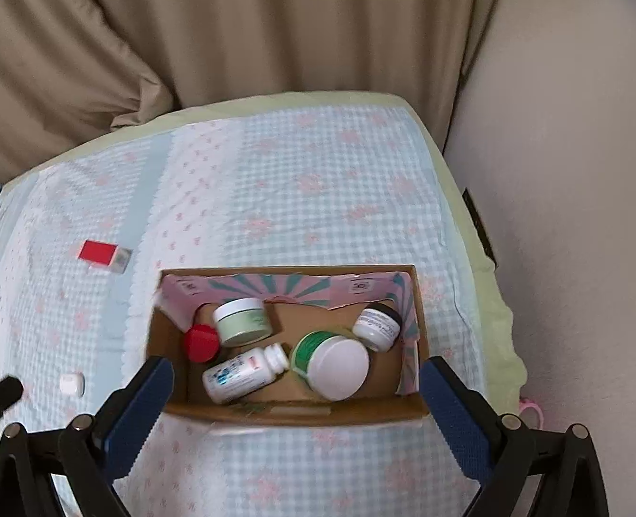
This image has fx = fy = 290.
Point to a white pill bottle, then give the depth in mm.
(244, 373), 332 millimeters
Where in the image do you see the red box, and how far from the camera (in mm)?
(101, 254), 434 millimeters
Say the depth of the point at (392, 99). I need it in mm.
698
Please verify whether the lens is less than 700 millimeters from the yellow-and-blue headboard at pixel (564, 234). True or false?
Can't see any yellow-and-blue headboard
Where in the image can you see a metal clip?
Not in frame
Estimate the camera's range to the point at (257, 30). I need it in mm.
561
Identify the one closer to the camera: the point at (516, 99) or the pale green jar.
pale green jar
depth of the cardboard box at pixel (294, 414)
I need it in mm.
281
